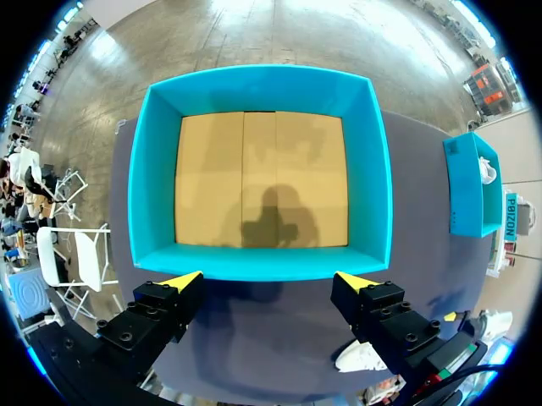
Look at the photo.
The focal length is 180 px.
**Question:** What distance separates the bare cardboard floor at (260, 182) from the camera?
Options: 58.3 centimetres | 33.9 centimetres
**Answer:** 33.9 centimetres

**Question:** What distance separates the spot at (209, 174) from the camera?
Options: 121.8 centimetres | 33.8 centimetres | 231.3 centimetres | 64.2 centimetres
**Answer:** 33.8 centimetres

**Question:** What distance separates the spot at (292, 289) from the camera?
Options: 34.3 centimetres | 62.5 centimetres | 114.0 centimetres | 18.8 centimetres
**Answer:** 34.3 centimetres

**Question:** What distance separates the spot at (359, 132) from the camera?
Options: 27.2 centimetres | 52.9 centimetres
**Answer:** 27.2 centimetres

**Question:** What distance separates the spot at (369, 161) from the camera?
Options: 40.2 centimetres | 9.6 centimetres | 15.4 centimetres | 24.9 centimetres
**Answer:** 24.9 centimetres

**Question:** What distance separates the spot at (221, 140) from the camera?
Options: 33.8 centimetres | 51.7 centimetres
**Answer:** 33.8 centimetres

